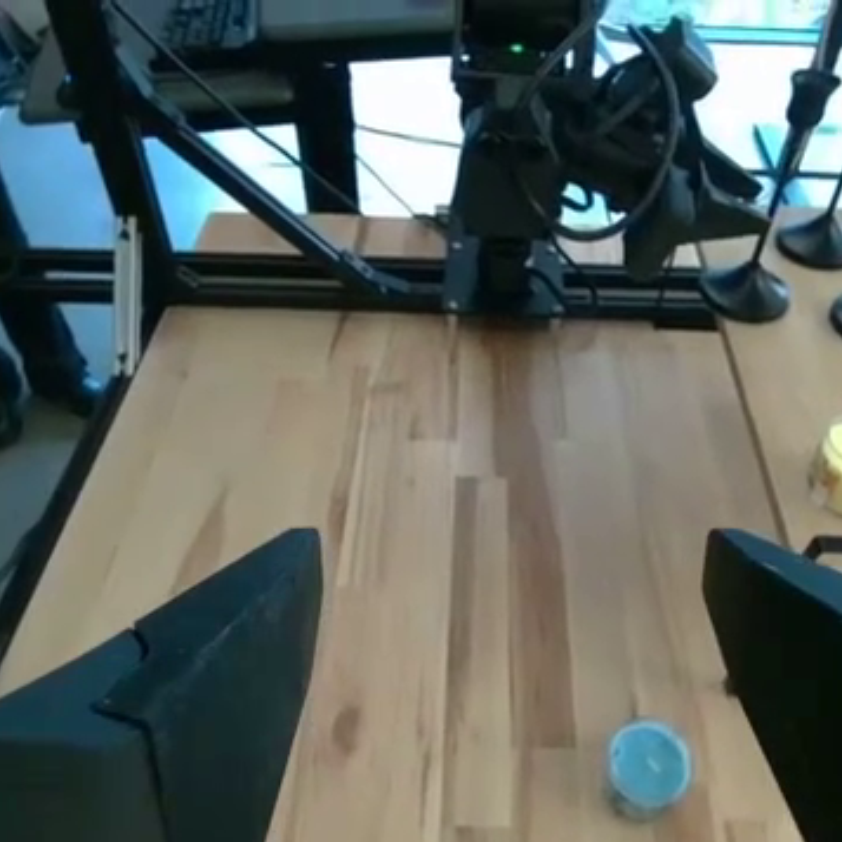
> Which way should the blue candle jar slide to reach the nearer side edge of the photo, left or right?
Right.
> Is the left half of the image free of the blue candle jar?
Yes.
